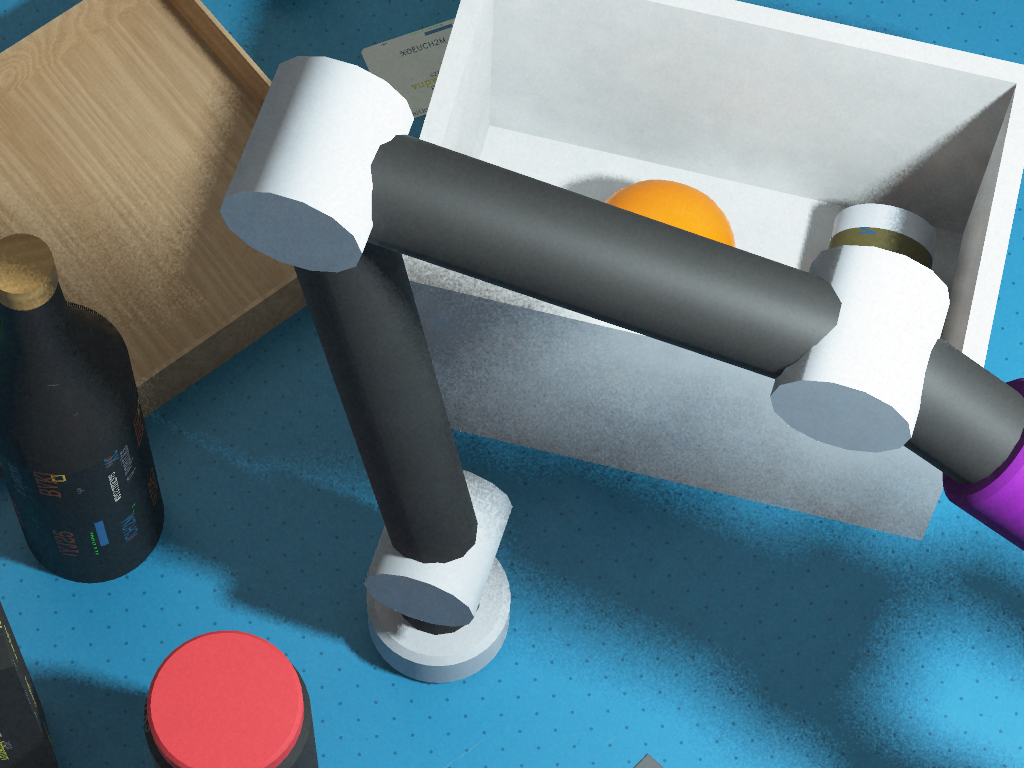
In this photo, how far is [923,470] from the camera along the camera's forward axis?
1.476m

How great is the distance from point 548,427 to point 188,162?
27.0cm

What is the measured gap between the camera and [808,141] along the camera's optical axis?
158.3cm

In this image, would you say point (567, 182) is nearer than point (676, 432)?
No

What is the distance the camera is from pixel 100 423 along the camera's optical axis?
137.1cm

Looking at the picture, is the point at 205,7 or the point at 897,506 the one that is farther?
the point at 205,7

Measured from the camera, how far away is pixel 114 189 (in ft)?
5.353

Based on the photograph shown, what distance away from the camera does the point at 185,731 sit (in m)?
1.348

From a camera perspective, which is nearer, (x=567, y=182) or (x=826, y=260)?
(x=826, y=260)

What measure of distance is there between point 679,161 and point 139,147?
12.11 inches

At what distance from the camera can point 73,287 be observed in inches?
63.21

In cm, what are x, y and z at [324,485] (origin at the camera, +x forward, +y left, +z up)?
(156.3, 10.2, -5.5)

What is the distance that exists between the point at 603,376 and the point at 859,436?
1.108 ft

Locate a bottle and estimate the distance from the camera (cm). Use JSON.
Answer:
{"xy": [71, 426], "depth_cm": 136.2}

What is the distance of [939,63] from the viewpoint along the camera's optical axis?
1.484 meters

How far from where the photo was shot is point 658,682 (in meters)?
1.520

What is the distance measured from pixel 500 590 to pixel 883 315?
1.411ft

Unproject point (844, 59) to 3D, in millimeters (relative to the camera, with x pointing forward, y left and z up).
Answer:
(1500, -173, 169)
